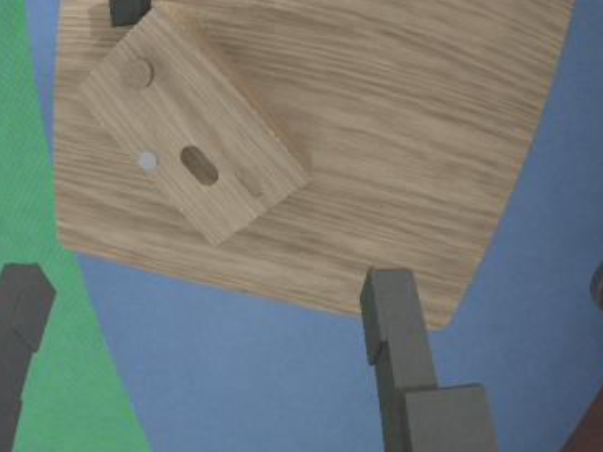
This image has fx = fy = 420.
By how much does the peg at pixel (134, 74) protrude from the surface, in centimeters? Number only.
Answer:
0.9
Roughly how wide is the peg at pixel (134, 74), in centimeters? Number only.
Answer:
2.7
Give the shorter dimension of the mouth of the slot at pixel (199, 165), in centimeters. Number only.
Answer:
2.0
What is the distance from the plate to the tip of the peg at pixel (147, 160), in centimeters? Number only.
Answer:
0.7
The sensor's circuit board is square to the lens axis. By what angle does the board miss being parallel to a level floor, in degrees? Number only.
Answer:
27
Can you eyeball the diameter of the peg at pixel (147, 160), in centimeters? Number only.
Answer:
1.6
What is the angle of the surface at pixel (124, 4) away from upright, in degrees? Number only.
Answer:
90
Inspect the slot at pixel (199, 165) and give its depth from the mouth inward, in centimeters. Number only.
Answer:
1.7
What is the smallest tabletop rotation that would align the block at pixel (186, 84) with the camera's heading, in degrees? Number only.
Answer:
41
